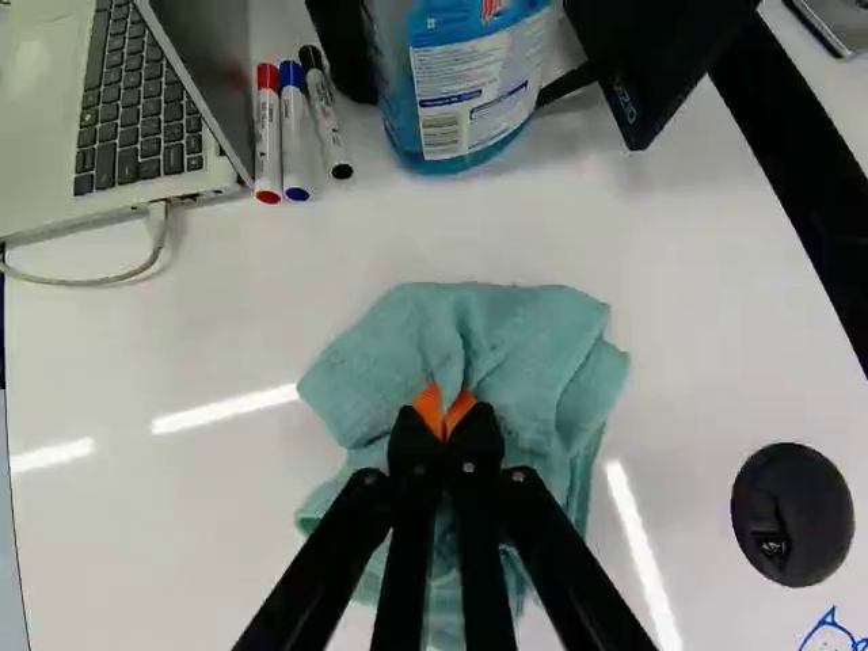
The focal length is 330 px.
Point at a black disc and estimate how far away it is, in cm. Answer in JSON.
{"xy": [792, 513], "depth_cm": 20.5}
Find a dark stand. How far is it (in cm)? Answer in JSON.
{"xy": [646, 60], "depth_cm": 18.0}
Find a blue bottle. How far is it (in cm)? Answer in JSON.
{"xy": [461, 94], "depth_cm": 18.6}
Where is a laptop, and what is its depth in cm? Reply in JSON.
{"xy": [128, 103], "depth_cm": 25.1}
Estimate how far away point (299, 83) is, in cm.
25.6
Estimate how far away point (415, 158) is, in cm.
23.3
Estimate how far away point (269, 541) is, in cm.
20.2
